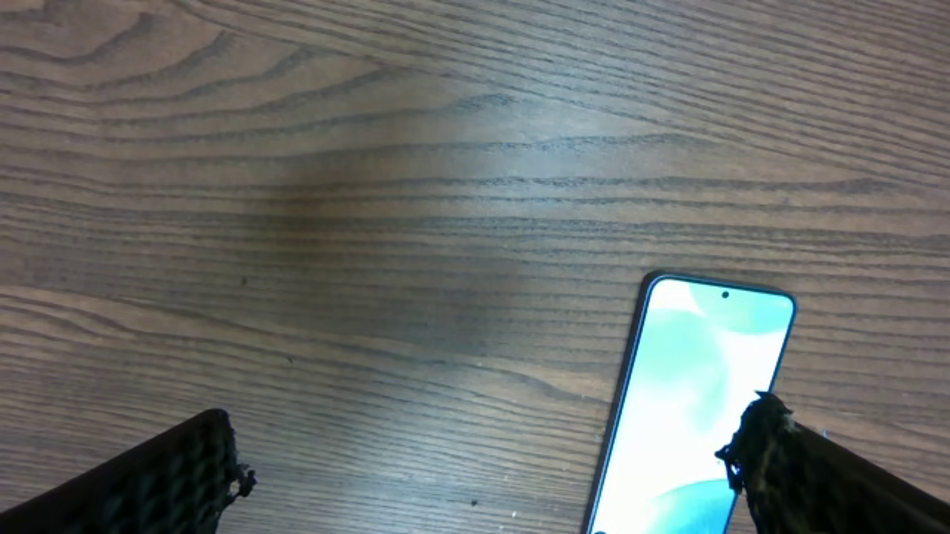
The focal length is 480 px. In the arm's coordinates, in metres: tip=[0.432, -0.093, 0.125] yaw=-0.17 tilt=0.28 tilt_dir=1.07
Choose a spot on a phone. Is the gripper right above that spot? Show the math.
Phone: pixel (710, 331)
Spot straight below the gripper: (448, 287)
Gap right in the picture ~ 0.124 m
Gap up in the picture ~ -0.021 m
Picture right, in the arm's axes = (cos(yaw), sin(yaw)) = (cos(-0.17), sin(-0.17)) = (0.986, -0.169)
Picture up, in the arm's axes = (-sin(yaw), cos(yaw)) = (0.169, 0.986)
Move = gap right * picture right + gap up * picture up = 0.124 * (0.986, -0.169) + (-0.021) * (0.169, 0.986) = (0.119, -0.042) m
Target = tip + move = (0.432, -0.093) + (0.119, -0.042) = (0.551, -0.135) m
Length of the move = sqrt(0.119**2 + (-0.042)**2) = 0.126 m
Lined up (within 0.02 m)? 0.126 >= 0.02, so no
